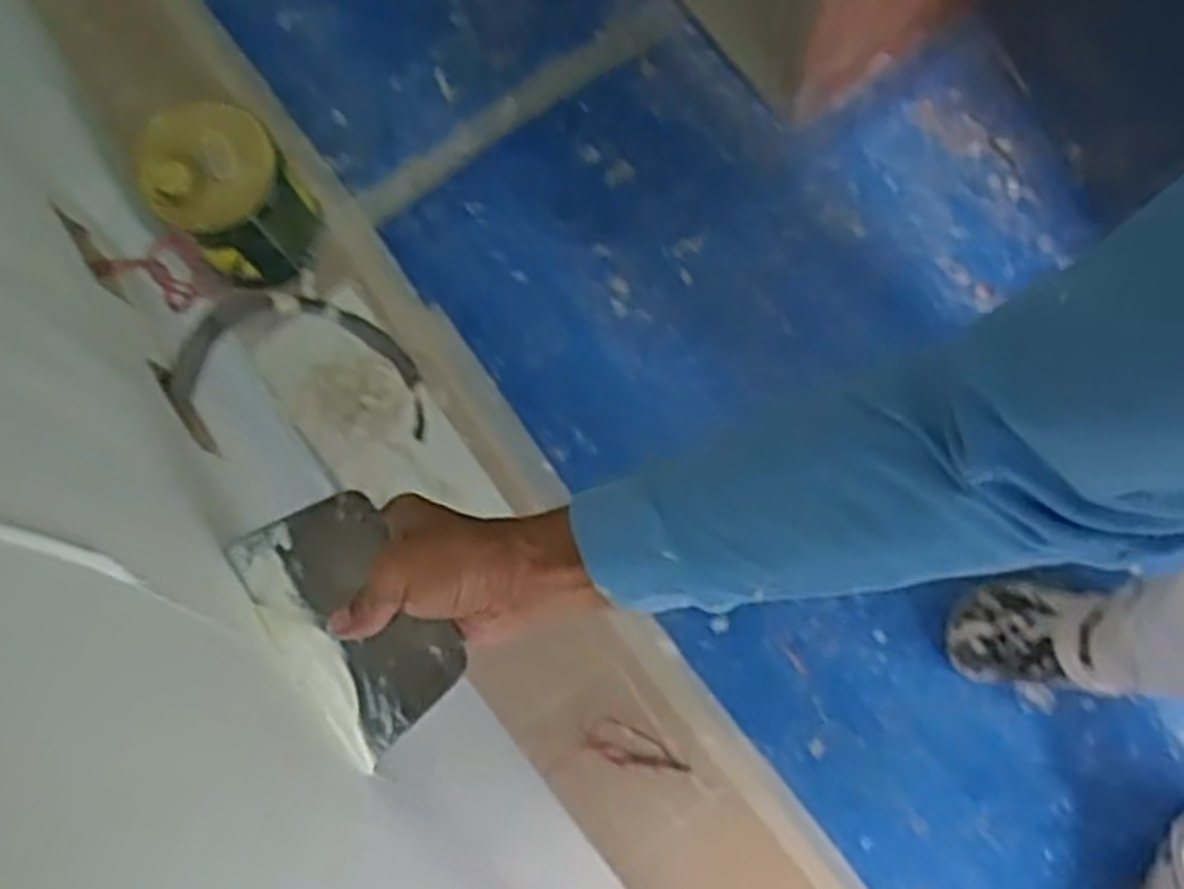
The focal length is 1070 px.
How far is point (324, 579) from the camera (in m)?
0.571
